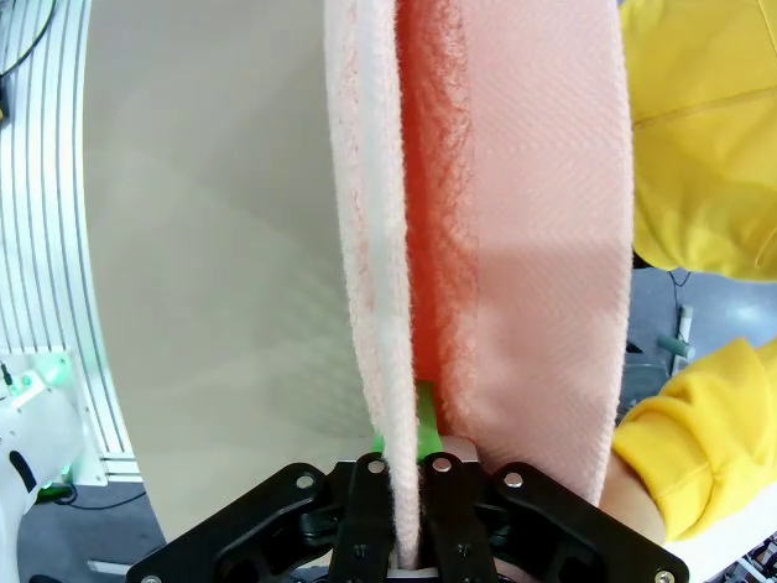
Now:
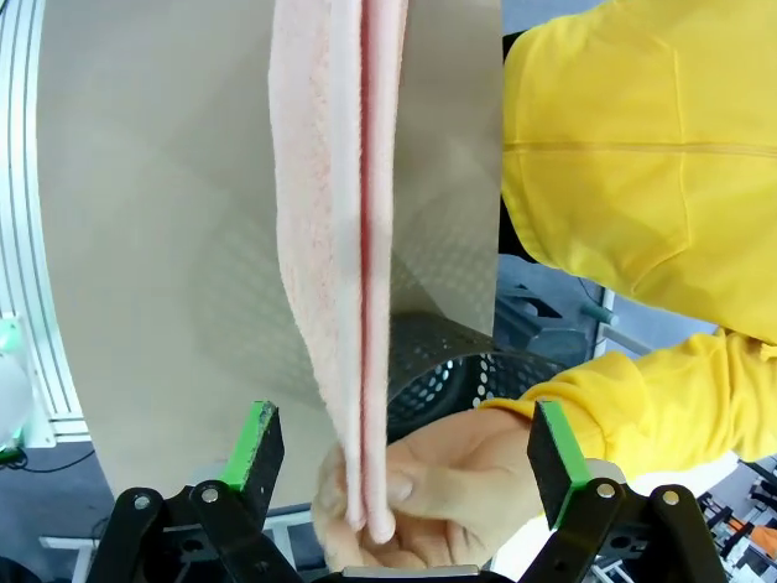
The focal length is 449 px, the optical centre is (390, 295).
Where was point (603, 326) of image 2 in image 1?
[678, 359]
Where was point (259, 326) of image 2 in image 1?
[333, 374]
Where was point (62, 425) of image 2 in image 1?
[114, 464]
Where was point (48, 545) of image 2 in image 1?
[97, 569]
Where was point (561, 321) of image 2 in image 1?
[639, 356]
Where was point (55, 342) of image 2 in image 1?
[107, 379]
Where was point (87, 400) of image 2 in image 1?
[140, 446]
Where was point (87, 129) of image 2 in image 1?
[138, 154]
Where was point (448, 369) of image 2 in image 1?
hidden
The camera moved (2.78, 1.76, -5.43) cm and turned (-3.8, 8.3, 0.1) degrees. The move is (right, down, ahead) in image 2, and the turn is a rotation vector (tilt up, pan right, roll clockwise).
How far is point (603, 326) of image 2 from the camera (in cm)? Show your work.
Same point in image 1: (678, 359)
Lens distortion: too large to triangulate
Depth by eye ~ 188.8 cm
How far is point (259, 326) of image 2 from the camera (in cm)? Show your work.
Same point in image 1: (333, 374)
Lens distortion: small
With the camera's turn undone = (333, 374) rotated by (3.8, -8.3, -0.1) degrees = (266, 346)
Disparity in y = 346 - 326 = 20 px
Pixels from centre = 346 - 295 = 51 px
Depth = (focal length * move down - pixels from centre * move ahead) / disparity = (449 * 1.76 - 51 * (-5.43)) / 20 = (790.24 - (-276.93)) / 20 = 1067.17 / 20 = 53.4 cm
